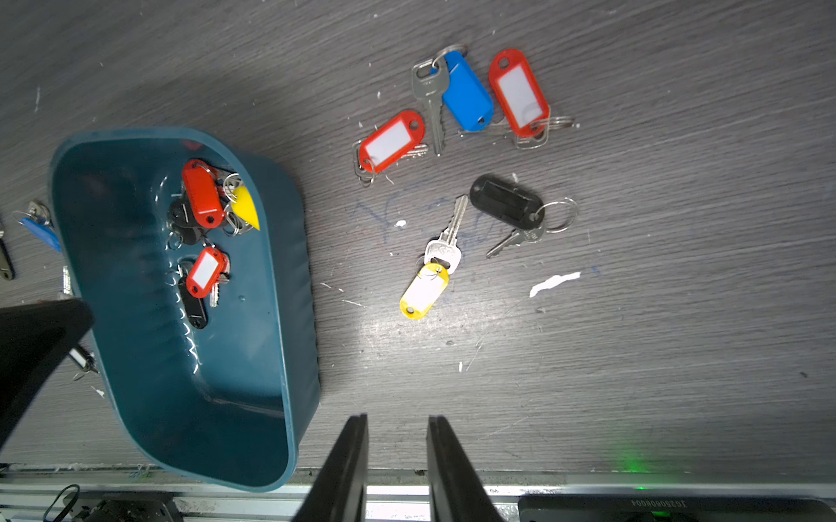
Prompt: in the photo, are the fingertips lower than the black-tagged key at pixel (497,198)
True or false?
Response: true

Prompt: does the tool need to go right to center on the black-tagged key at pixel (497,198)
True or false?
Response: true

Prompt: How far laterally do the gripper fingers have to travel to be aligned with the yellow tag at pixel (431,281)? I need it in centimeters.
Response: right 1.7

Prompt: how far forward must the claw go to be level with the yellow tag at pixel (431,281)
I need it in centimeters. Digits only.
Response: 12.3

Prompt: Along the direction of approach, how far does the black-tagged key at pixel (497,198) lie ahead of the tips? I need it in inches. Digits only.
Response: 4.9

